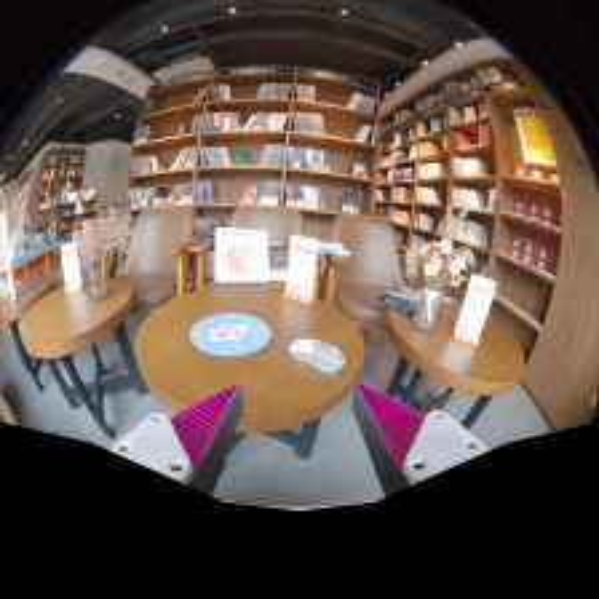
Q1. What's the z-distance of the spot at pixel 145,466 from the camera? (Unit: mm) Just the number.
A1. 54

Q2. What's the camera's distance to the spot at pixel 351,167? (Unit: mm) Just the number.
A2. 2173

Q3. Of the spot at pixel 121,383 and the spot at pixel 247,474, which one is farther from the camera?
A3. spot at pixel 121,383

